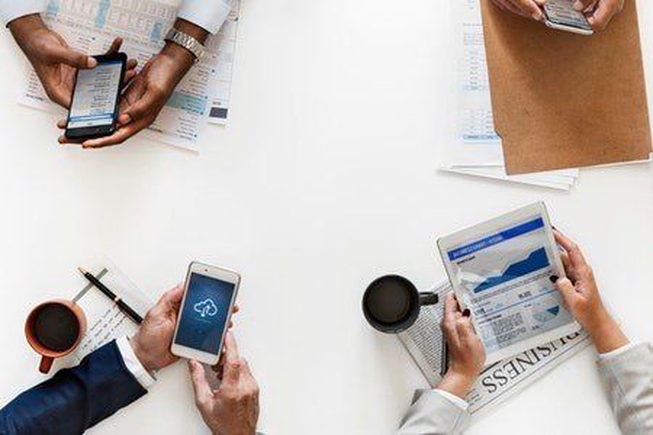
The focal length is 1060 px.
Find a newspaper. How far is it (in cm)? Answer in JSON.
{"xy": [492, 374], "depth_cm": 155.9}
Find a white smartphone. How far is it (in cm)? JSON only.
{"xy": [205, 312], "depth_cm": 152.5}
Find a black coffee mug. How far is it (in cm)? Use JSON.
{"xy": [393, 303], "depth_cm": 152.5}
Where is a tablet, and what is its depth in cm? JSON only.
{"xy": [510, 282], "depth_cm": 155.0}
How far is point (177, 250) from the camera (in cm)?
156.9
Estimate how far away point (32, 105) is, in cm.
157.5
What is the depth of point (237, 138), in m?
1.579
